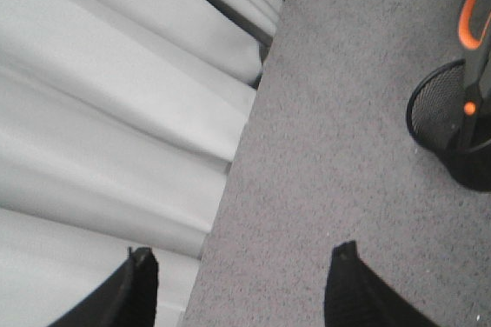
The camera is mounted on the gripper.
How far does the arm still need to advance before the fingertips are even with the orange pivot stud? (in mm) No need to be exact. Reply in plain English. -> Approx. 266 mm.
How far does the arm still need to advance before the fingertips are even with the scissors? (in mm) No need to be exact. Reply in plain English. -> Approx. 242 mm.
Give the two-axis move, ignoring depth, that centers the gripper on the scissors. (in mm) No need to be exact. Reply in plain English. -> You'd go 195 mm right and 31 mm up.
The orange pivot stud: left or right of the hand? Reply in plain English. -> Right.
